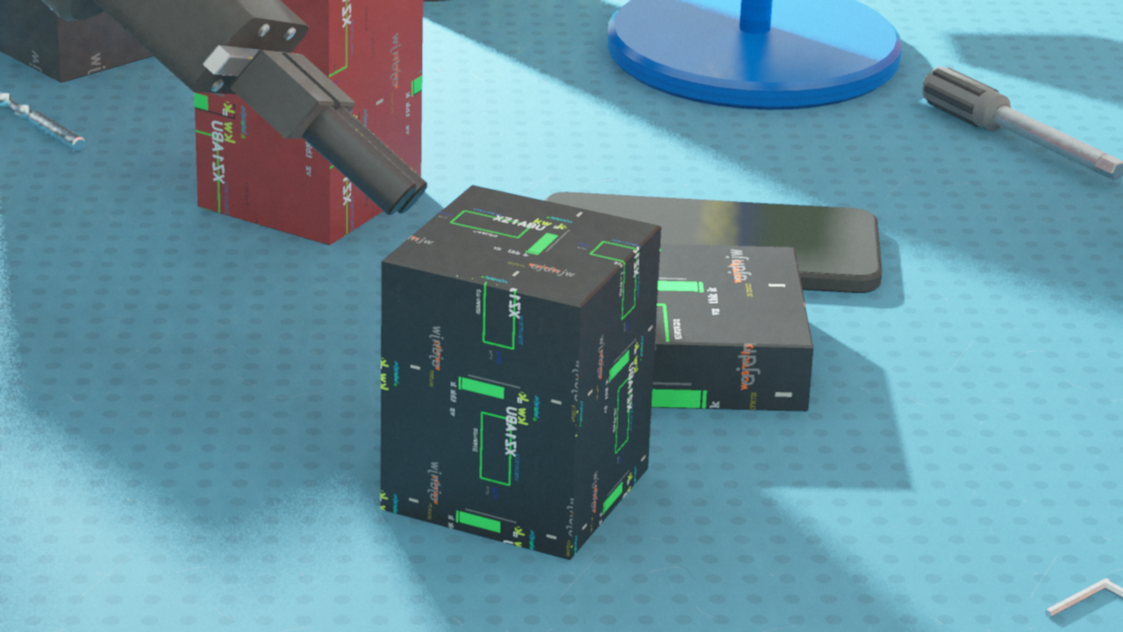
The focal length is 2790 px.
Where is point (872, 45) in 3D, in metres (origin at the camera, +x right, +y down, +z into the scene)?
(0.151, -0.131, 1.355)

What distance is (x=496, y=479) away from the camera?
0.954 metres

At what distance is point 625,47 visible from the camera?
1.345 meters

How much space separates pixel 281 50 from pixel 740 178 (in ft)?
0.960

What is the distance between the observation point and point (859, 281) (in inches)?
44.96

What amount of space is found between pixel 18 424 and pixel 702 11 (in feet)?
1.605

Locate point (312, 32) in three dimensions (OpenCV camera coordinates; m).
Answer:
(-0.101, -0.114, 1.129)

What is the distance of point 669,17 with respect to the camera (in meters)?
1.379

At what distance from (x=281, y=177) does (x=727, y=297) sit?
0.209 meters

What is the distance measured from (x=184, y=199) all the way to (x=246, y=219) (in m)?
0.036

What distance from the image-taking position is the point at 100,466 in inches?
39.46

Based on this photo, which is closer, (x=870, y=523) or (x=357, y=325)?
(x=870, y=523)

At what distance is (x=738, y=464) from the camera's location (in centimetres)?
101.8

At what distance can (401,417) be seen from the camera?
0.960m

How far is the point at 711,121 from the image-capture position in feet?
4.267

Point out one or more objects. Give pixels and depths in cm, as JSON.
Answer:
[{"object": "screwdriver", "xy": [999, 114], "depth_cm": 128.8}]

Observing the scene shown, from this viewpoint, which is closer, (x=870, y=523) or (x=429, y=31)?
(x=870, y=523)

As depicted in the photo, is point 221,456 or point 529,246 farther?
point 221,456
